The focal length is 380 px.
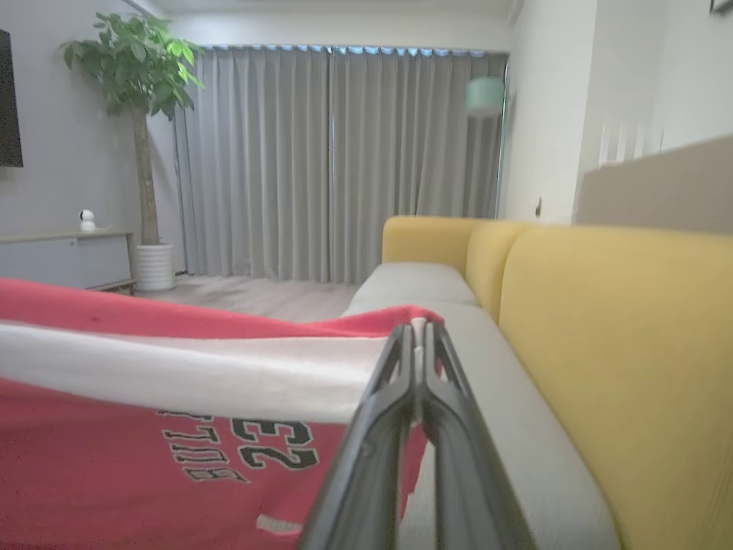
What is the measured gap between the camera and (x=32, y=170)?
2491 millimetres

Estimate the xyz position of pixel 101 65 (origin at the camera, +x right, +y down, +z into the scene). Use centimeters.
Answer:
(-180.0, -143.0, 284.3)

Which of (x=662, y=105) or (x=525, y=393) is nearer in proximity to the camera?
(x=525, y=393)

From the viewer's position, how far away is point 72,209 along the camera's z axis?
276.1 centimetres

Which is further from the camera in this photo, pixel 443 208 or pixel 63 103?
pixel 443 208

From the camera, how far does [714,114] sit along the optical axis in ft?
3.51

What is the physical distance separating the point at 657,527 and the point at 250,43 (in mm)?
4130

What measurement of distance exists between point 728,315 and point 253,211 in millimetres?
3846

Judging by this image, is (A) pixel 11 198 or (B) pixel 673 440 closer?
(B) pixel 673 440

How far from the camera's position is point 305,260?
3.84m

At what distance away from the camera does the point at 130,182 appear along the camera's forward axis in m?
3.25

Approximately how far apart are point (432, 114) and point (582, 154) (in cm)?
218.0

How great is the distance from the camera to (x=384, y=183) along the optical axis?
360.2 cm

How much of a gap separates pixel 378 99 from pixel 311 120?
24.81 inches

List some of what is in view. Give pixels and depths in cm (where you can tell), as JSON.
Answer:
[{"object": "grey curtains", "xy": [337, 153], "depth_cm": 362.7}, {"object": "dark lettering", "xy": [254, 451]}]

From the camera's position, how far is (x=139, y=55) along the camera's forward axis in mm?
2814

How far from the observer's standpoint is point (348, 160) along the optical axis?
11.875 feet

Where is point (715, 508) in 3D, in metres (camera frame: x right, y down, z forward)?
(0.360, 0.241, 0.319)
